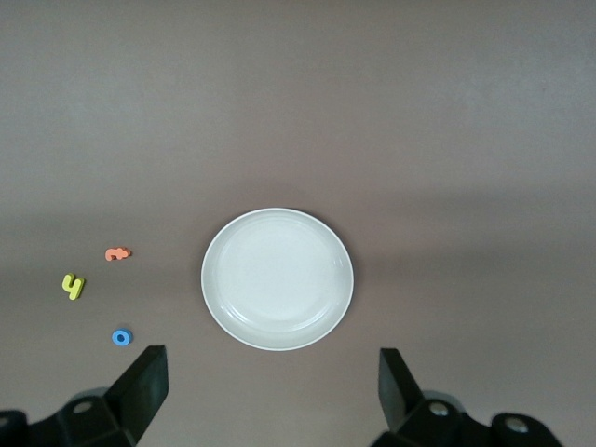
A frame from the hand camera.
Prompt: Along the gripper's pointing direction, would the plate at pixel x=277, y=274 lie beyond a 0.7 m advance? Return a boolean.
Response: False

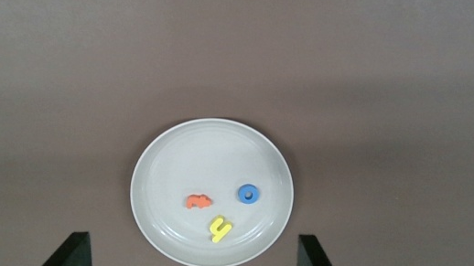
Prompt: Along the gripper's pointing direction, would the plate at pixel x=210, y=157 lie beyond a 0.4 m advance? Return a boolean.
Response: False

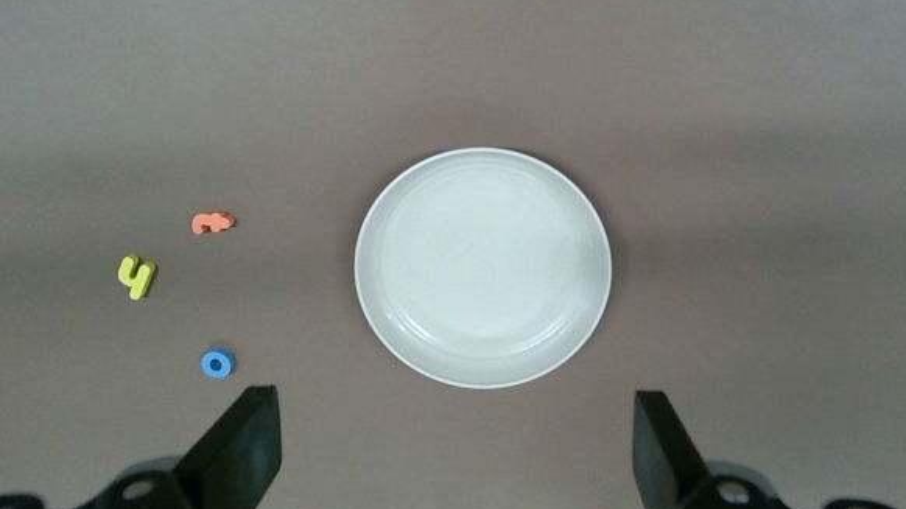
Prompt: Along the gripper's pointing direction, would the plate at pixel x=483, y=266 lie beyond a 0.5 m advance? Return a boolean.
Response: False

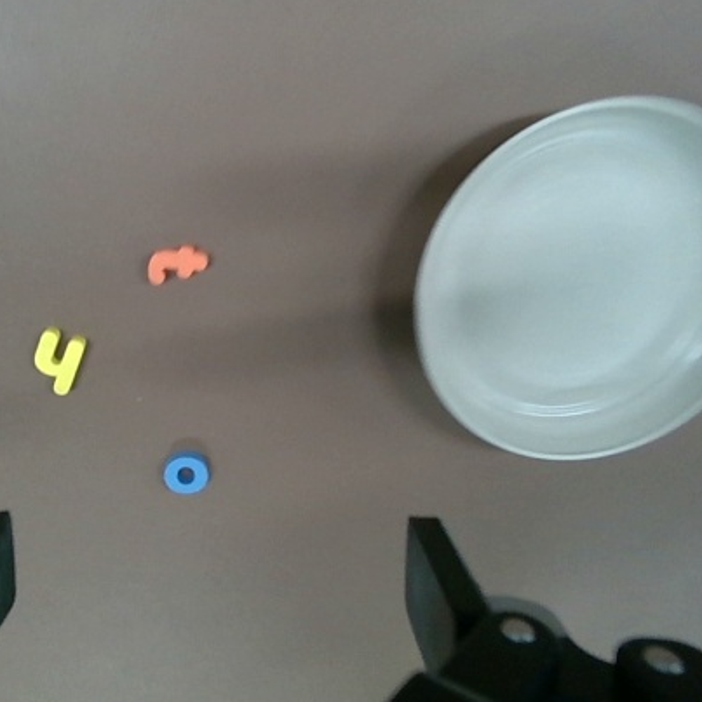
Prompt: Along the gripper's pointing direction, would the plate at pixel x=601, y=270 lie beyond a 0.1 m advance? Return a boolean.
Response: True

